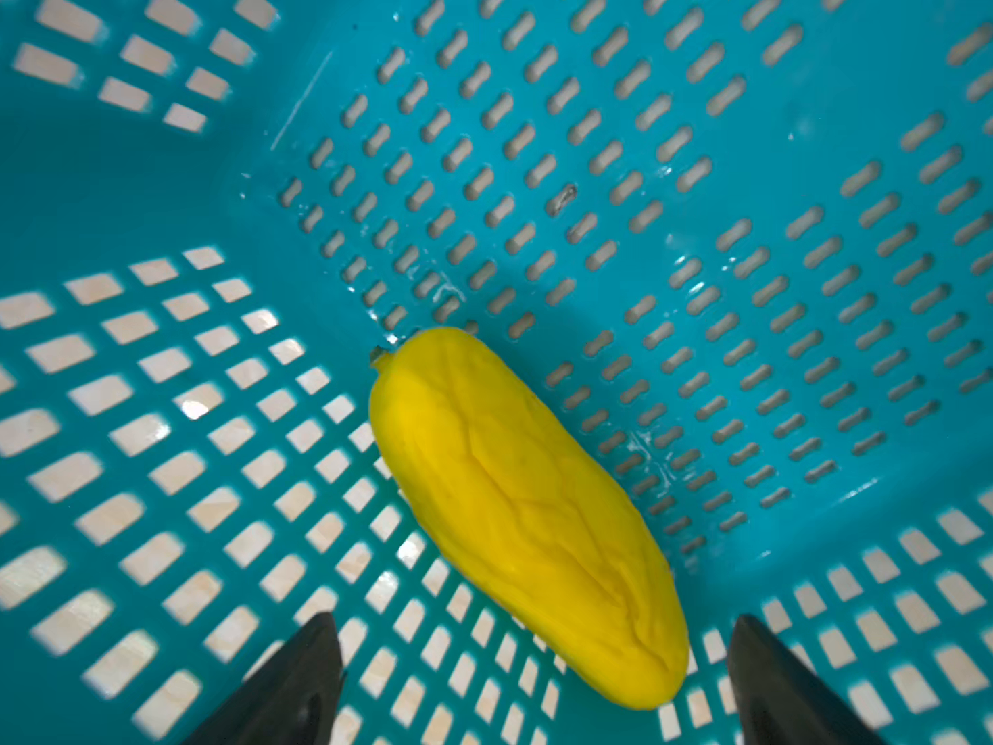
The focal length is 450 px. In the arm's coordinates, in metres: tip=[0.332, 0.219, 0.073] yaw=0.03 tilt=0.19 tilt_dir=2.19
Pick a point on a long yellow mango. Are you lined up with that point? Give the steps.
Long yellow mango: pixel (523, 520)
Going straight down, the gripper lands at: (548, 609)
Offset right in the picture ~ -0.006 m
Offset up in the picture ~ 0.019 m
Picture right, in the arm's axes = (cos(yaw), sin(yaw)) = (cos(0.03), sin(0.03)) = (1.000, 0.030)
Picture up, in the arm's axes = (-sin(yaw), cos(yaw)) = (-0.030, 1.000)
Move = offset right * picture right + offset up * picture up = -0.006 * (1.000, 0.030) + 0.019 * (-0.030, 1.000) = (-0.007, 0.019) m
Goal = tip + move = (0.332, 0.219) + (-0.007, 0.019) = (0.325, 0.238) m
Length of the move = sqrt((-0.007)**2 + 0.019**2) = 0.02025 m
Lined up (within 0.02 m)? 0.02025 >= 0.02, so no
